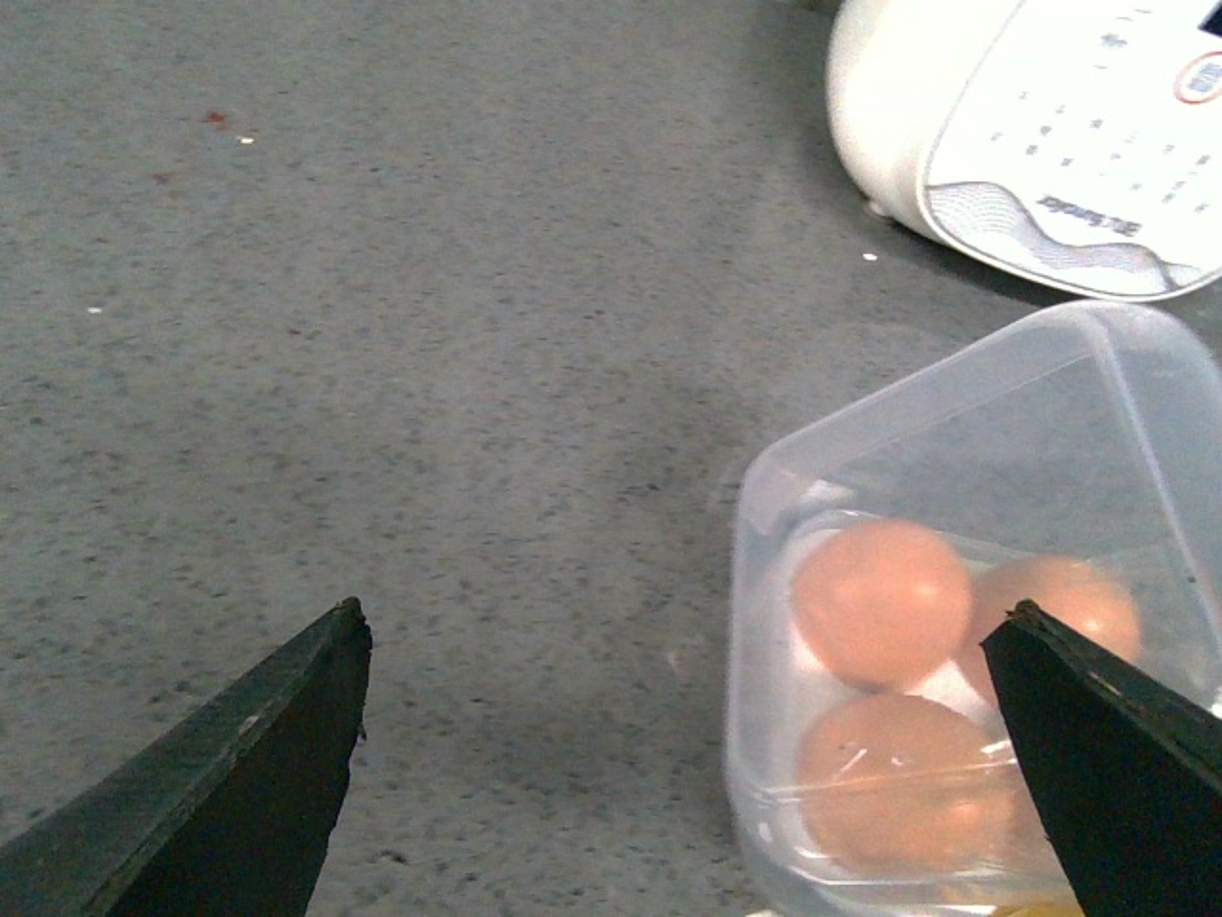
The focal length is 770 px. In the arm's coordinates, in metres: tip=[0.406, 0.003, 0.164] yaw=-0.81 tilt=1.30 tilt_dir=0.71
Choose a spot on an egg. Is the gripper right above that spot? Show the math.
Egg: pixel (881, 597)
Going straight down, the gripper lands at: (553, 882)
Offset right in the image: about 0.065 m
Offset up in the image: about 0.048 m
Image right, in the arm's axes = (cos(yaw), sin(yaw)) = (cos(-0.81), sin(-0.81)) = (0.689, -0.724)
Image up, in the arm's axes = (-sin(yaw), cos(yaw)) = (0.724, 0.689)
Move = offset right * image right + offset up * image up = 0.065 * (0.689, -0.724) + 0.048 * (0.724, 0.689) = (0.080, -0.014) m
Goal = tip + move = (0.406, 0.003) + (0.080, -0.014) = (0.486, -0.011) m
Distance to move = sqrt(0.080^2 + (-0.014)^2) = 0.081 m
Lined up (within 0.02 m)? 0.081 >= 0.02, so no
